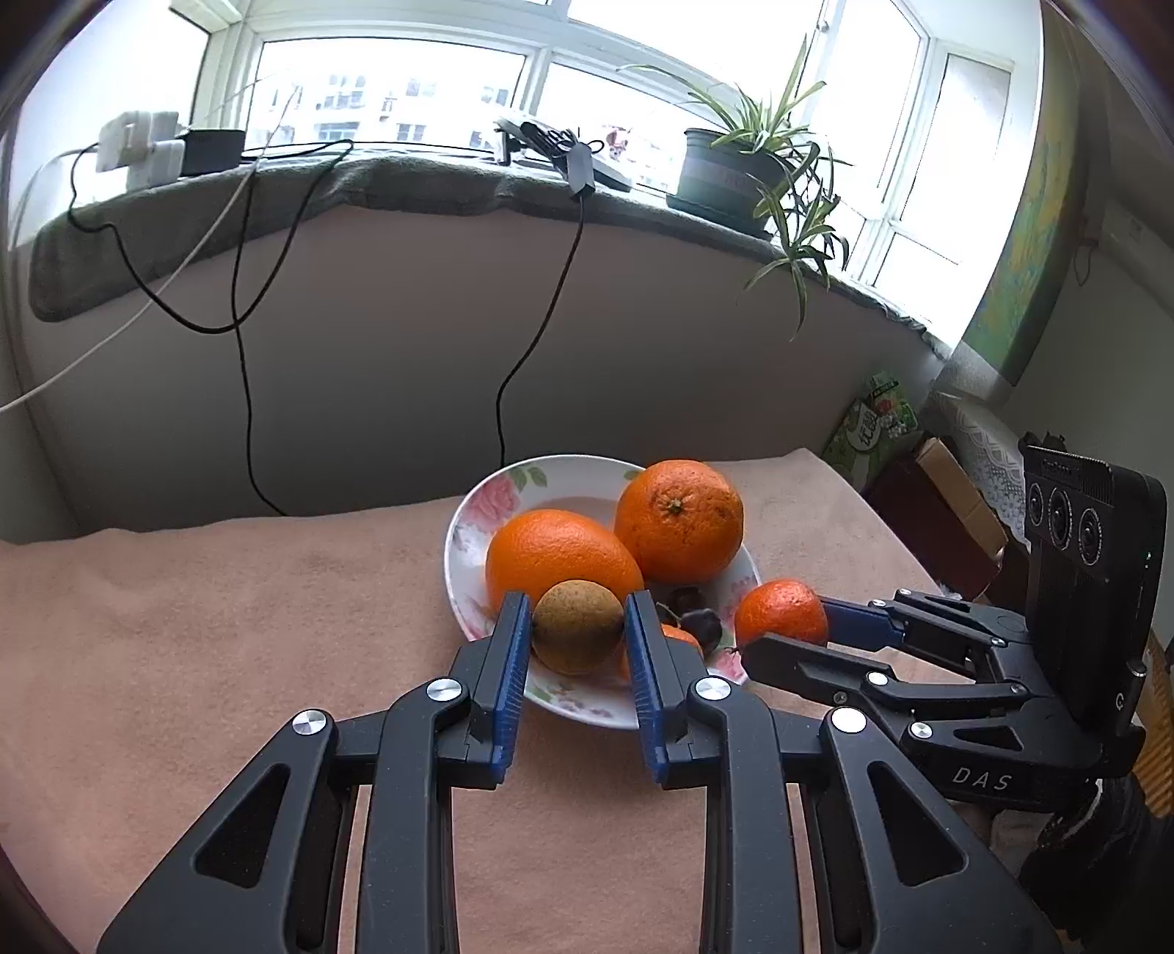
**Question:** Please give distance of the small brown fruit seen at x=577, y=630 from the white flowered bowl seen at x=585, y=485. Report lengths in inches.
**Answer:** 7.1 inches

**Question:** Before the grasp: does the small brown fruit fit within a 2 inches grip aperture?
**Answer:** yep

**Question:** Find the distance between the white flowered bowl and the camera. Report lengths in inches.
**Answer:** 11.4 inches

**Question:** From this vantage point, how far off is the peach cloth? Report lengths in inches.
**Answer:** 7.4 inches

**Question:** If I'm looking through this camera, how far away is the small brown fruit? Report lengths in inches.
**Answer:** 4.4 inches

